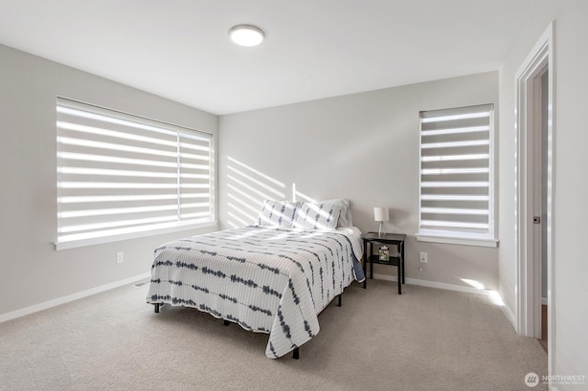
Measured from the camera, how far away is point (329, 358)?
2020 millimetres

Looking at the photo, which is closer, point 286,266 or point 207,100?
point 286,266

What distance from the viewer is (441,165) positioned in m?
3.47

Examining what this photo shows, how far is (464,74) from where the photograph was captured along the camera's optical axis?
3.26m

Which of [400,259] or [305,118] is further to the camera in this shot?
[305,118]

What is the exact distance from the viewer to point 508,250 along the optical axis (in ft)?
8.83

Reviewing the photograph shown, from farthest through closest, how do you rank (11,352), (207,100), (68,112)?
(207,100) > (68,112) > (11,352)

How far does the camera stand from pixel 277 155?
444 cm

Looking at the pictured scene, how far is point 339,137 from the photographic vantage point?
156 inches

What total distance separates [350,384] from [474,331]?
131 cm

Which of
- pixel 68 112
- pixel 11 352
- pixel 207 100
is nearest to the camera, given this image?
pixel 11 352

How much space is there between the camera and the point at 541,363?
1.94 m

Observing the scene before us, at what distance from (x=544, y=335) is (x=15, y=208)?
462 centimetres

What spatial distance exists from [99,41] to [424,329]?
12.2 feet

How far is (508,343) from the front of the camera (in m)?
2.20

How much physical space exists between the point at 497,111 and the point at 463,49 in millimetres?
929

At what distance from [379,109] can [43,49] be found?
3592mm

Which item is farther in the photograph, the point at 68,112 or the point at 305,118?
the point at 305,118

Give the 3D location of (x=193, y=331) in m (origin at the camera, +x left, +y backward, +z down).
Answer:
(0.84, -2.39, 1.13)

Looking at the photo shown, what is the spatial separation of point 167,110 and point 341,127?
2.48 m

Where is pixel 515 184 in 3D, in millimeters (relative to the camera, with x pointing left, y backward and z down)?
(-1833, -2413, -88)

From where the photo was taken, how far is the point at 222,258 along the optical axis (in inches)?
92.6

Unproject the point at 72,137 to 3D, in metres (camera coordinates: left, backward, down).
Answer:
(2.39, -3.04, -0.63)
